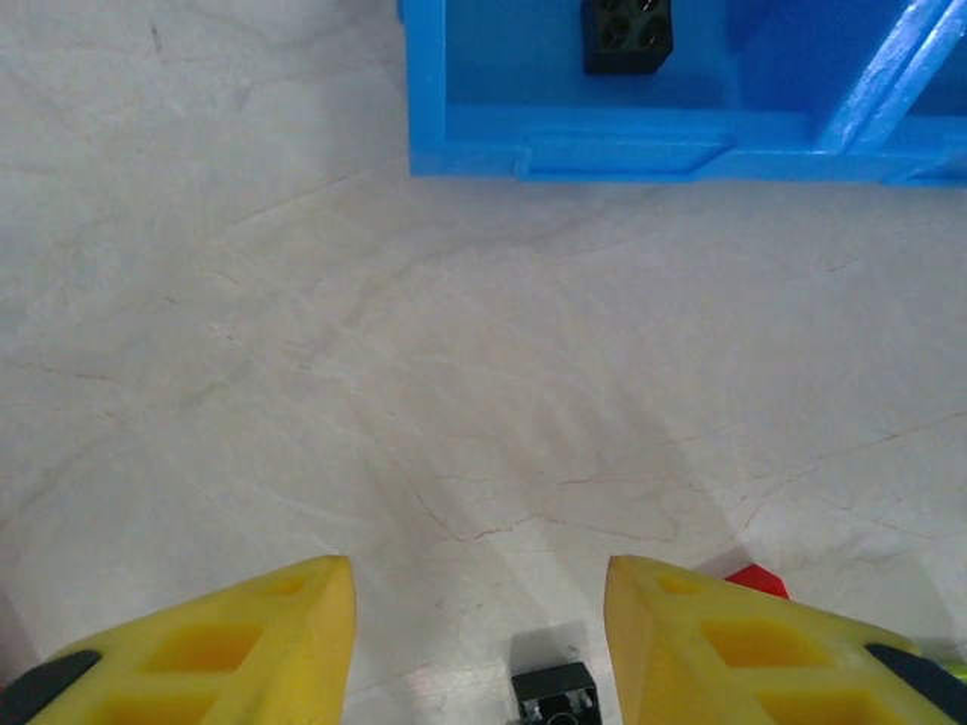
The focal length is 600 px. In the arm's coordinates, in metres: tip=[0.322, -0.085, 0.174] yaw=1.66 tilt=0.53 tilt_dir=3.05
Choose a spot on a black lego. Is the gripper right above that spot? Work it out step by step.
Black lego: at (626, 33)
Where the gripper would land: (437, 473)
Offset right in the picture ≈ 0.075 m
Offset up in the picture ≈ 0.177 m
Picture right, in the arm's axes = (cos(yaw), sin(yaw)) = (cos(1.66), sin(1.66)) = (-0.089, 0.996)
Picture up, in the arm's axes = (-sin(yaw), cos(yaw)) = (-0.996, -0.089)
Move = offset right × picture right + offset up × picture up = 0.075 × (-0.089, 0.996) + 0.177 × (-0.996, -0.089) = (-0.183, 0.059) m
New position = tip + move = (0.322, -0.085) + (-0.183, 0.059) = (0.139, -0.026) m
Length of the move = √((-0.183)² + 0.059²) = 0.192 m
Lined up (within 0.02 m)? 0.192 ≥ 0.02, so no
